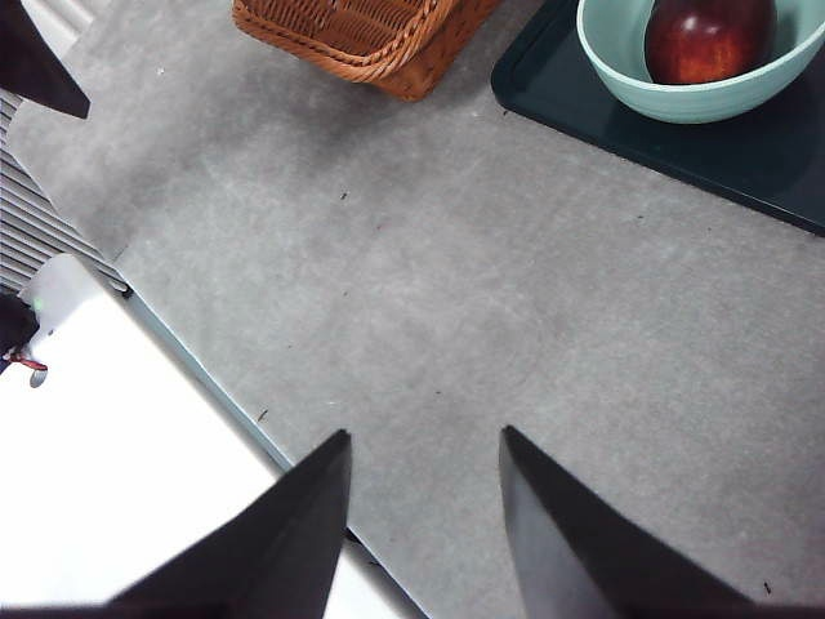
[request] Should the gripper move to the right or to the left in order to pull away from the teal bowl at (611, 26)?
[A] left [B] right
[reply] [A] left
[request] To reach the teal bowl at (611, 26), which vertical direction in the picture must the dark tray at (761, 157) travel?
[A] down [B] up
[reply] [B] up
[request] Seen from the wrist camera, is moving the dark tray at (761, 157) toward the teal bowl at (611, 26) a move to the right or to the left?
[A] left [B] right
[reply] [A] left
